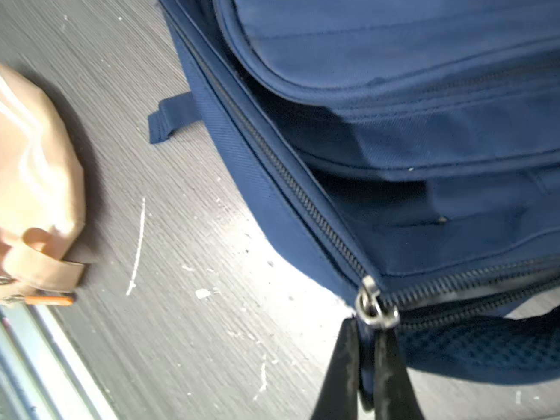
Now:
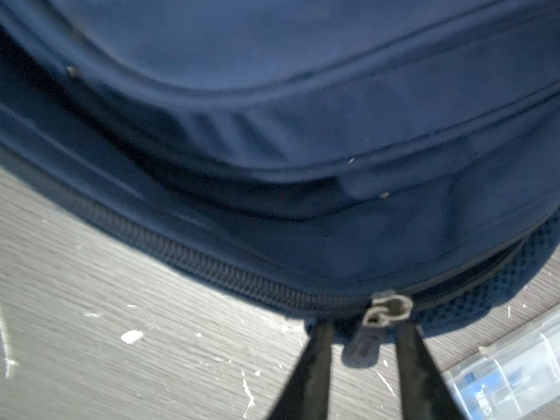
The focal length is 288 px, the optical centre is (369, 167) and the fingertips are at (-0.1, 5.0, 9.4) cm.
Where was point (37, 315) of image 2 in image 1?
[157, 257]
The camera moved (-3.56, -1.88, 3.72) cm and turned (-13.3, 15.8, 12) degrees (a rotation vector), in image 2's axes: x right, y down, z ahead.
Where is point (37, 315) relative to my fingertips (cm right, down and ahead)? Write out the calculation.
Same point in image 1: (157, 257)
Lens distortion: small
Corrected for the turn = (157, 257) rotated by (13.3, -15.8, -12) degrees = (48, 261)
Shift in y = 261 − 315 = -54 px
Pixels from centre = 261 − 167 = 94 px
Depth = (focal length × move down − pixels from centre × move ahead) / shift = (288 × (-1.88) − 94 × 3.72) / (-54) = (-541.44 − 349.68) / (-54) = -891.12 / (-54) = 16.5 cm
Right of the camera ≈ -19.1 cm
Down from the camera ≈ 7.9 cm
Offset = (right, down, depth) − fingertips = (-19.1, 7.9, 16.5) − (-0.1, 5.0, 9.4) = (-19.0, 2.9, 7.1) cm
Is that point where the fingertips would close? no
